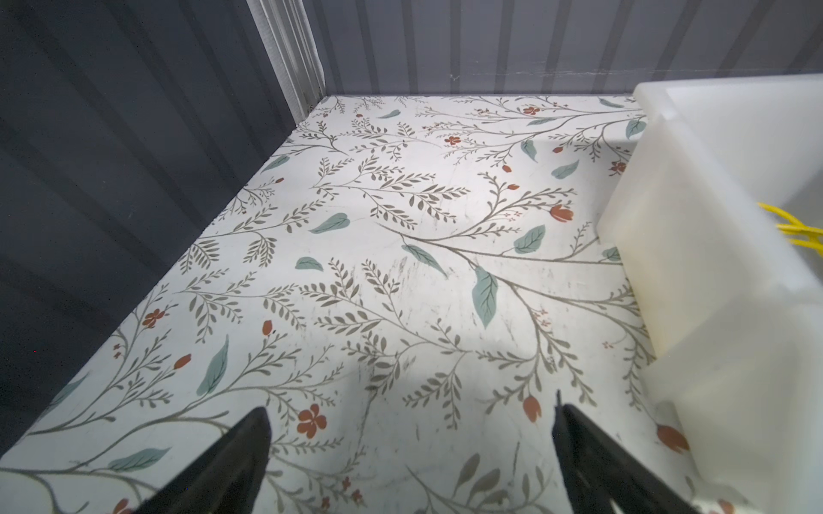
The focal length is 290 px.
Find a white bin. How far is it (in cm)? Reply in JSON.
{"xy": [730, 147], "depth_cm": 15.7}
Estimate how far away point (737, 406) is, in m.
0.095
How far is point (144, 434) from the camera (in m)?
0.149
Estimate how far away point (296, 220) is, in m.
0.240
